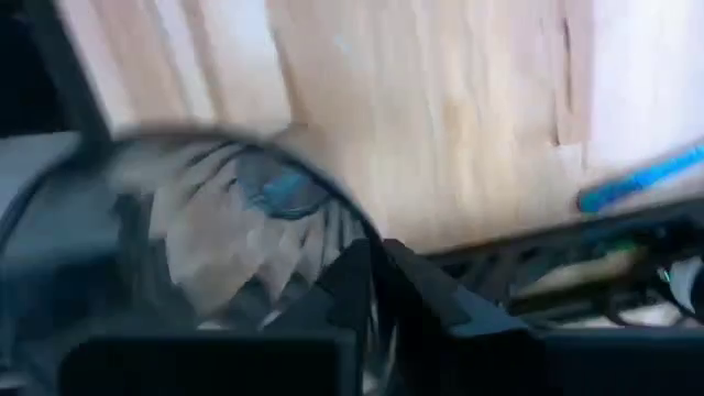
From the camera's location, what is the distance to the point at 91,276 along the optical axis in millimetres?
218

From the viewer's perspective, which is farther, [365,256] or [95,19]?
[95,19]

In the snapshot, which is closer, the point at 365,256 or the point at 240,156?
the point at 365,256

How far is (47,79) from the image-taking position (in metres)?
0.207

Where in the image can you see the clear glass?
[226,220]

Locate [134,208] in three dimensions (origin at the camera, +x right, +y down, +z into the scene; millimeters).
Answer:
(-137, 6, 224)

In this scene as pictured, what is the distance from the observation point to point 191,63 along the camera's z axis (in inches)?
8.28

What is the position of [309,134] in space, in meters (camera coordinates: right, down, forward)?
(-0.027, -0.041, 0.227)

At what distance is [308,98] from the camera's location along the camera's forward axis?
0.721 ft

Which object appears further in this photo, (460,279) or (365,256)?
(460,279)

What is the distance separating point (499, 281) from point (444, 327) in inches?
7.43

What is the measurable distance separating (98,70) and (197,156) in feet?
0.240

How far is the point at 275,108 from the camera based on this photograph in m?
0.221

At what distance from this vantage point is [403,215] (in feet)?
0.806

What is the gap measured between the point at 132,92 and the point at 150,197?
0.210 ft

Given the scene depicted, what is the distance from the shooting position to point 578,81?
22.4cm

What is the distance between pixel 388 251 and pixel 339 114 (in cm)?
14.6

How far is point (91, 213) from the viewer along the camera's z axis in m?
0.221
